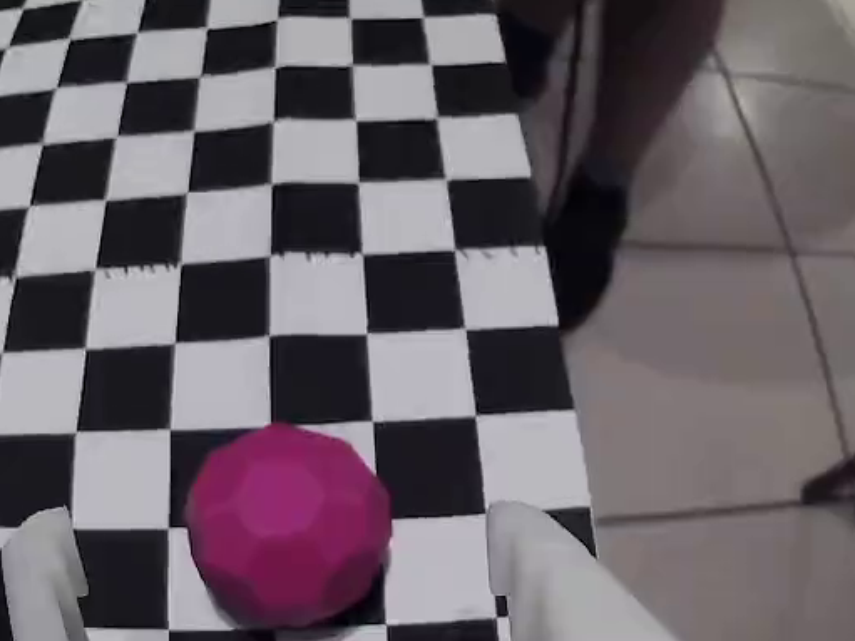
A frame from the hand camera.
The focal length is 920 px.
the pink ball width, estimated (mm) = 33
the pink ball depth (mm) = 135
